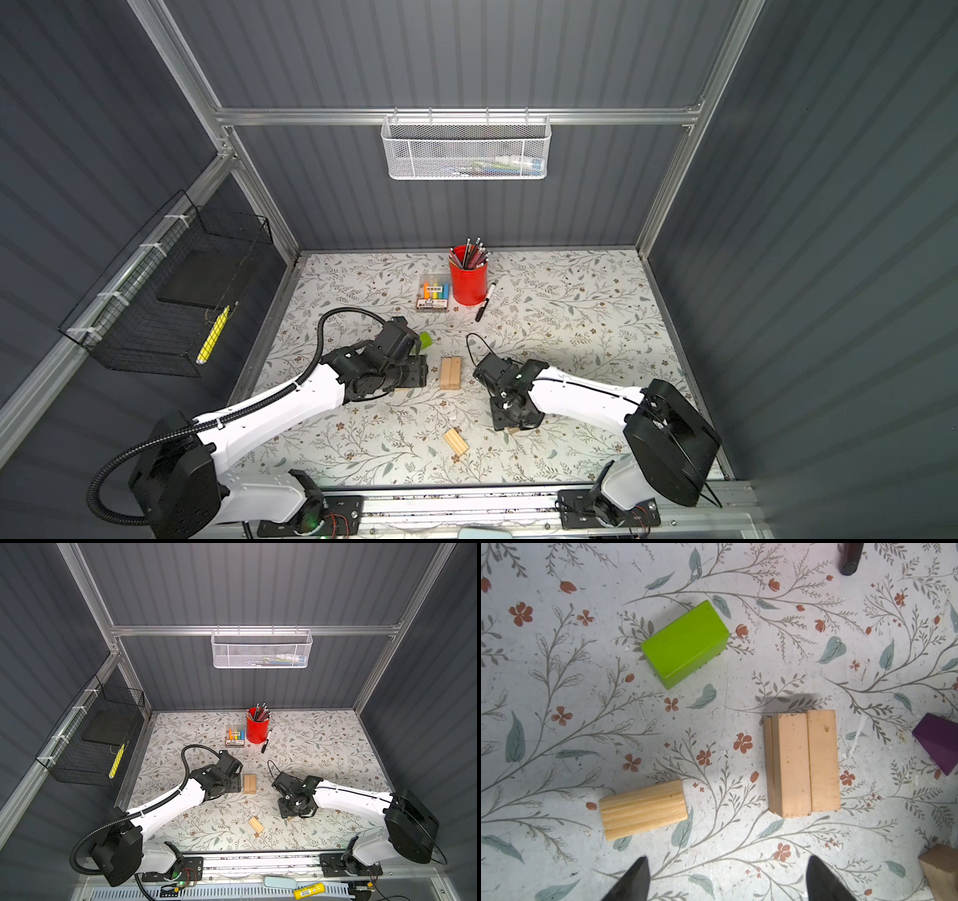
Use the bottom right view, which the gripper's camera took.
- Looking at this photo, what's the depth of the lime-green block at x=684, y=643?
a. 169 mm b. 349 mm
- a. 169 mm
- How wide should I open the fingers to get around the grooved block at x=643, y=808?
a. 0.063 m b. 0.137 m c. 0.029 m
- c. 0.029 m
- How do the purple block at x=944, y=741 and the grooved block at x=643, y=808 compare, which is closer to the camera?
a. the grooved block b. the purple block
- a. the grooved block
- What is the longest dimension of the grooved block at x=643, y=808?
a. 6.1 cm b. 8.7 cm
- a. 6.1 cm
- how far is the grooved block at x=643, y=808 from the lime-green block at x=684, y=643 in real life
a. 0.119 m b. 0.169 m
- a. 0.119 m
